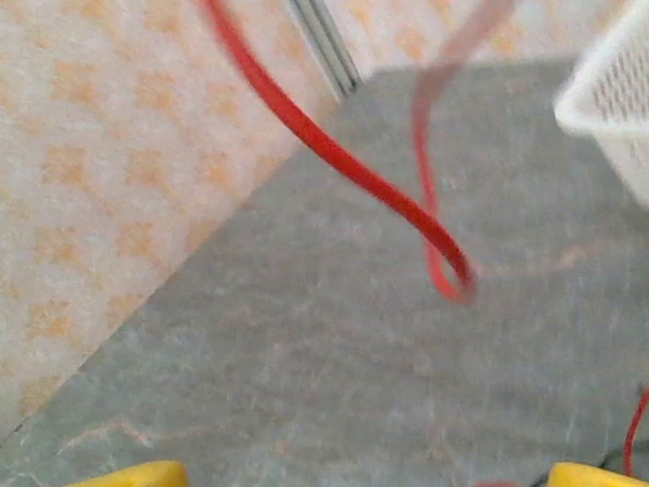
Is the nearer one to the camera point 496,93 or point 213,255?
point 496,93

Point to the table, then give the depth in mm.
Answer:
[304,370], 471 mm

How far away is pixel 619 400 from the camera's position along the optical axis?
12.59 inches

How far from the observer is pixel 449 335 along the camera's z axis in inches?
16.57

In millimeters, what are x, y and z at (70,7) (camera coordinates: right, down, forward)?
(-282, -261, 665)

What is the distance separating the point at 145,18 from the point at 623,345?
2.123ft

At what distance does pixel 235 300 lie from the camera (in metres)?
0.596

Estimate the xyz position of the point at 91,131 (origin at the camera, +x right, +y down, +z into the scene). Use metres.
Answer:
(-0.274, -0.132, 0.699)

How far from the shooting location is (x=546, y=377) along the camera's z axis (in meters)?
0.355

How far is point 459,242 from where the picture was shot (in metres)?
0.490

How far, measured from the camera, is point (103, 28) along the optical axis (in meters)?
0.690

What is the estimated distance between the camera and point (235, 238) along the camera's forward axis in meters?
0.692

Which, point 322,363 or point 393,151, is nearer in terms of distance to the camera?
point 322,363

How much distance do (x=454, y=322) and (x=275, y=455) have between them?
0.168m

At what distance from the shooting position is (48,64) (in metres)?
0.661

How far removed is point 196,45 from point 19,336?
0.421 metres

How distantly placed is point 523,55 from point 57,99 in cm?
54.0

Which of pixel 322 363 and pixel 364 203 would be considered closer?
pixel 322 363
